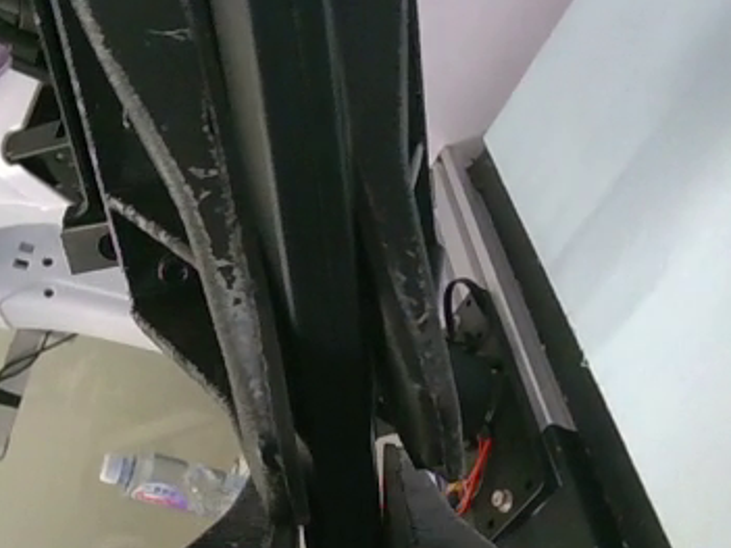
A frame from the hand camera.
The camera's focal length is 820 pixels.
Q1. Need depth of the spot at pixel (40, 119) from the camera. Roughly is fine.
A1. 12 in

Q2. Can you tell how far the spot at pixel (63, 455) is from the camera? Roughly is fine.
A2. 58 in

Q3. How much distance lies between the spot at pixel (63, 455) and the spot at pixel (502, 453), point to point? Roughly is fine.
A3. 46 in

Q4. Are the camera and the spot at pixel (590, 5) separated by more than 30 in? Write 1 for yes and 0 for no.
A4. 0

